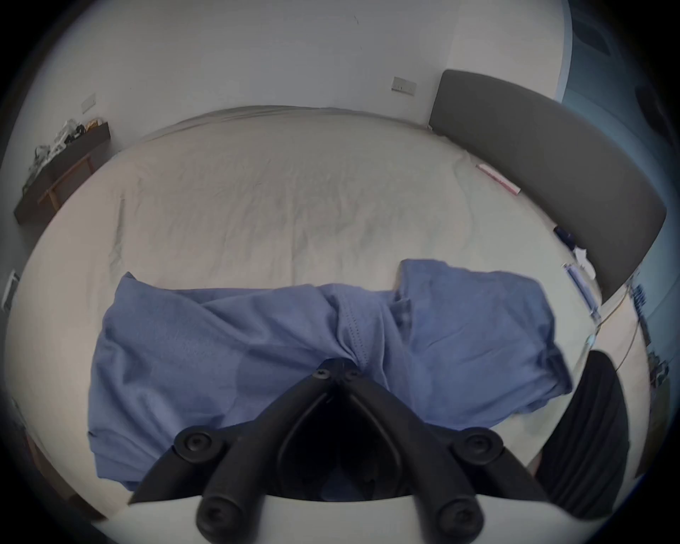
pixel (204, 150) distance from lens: 37.0cm
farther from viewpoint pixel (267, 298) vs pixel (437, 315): Pixel (437, 315)
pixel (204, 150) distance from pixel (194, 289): 44.4cm
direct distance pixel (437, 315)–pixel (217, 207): 29.2cm
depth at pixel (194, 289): 15.1cm
